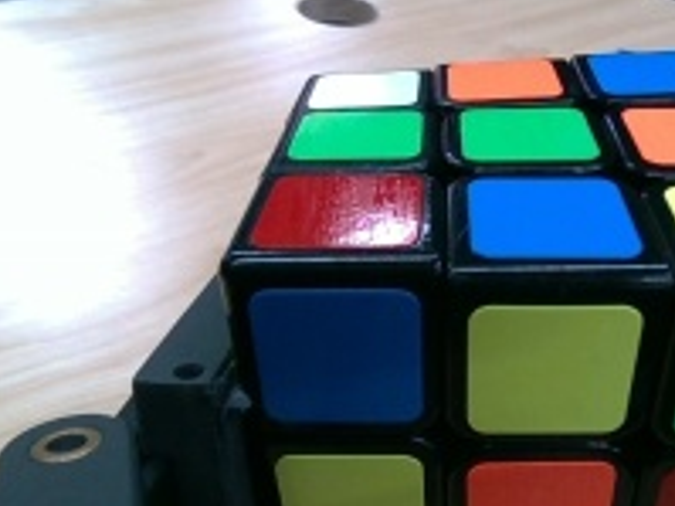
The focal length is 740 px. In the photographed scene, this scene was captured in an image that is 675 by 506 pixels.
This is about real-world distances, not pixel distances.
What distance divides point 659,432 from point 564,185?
2.6 cm

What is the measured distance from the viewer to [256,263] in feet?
0.218

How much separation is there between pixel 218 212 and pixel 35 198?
6.8cm

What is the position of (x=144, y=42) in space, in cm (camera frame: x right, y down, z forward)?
(-9.9, -11.0, 40.9)

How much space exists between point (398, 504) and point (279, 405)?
0.017 m

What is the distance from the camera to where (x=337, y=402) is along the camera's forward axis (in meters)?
0.070

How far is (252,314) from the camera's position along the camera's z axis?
6.8 centimetres

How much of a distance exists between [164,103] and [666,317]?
1.077ft

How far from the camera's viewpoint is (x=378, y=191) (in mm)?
72

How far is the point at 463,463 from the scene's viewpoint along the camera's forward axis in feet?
0.232

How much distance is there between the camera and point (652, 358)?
62mm

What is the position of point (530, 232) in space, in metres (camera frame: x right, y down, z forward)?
(0.018, -0.002, 0.065)

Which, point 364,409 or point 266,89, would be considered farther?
point 266,89

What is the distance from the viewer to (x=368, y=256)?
0.209 feet

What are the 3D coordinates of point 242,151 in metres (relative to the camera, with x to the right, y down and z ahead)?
(-0.040, -0.044, 0.334)

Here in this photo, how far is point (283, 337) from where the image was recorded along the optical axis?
6.9cm

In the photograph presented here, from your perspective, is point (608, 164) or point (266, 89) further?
point (266, 89)

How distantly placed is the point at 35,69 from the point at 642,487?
369 millimetres

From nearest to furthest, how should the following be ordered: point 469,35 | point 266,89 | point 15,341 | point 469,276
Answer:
point 469,276, point 15,341, point 266,89, point 469,35

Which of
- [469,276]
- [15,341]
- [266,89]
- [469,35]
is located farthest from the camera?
[469,35]

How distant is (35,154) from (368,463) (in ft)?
0.934

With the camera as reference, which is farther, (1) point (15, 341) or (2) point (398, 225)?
(1) point (15, 341)

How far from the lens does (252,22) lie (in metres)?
0.437
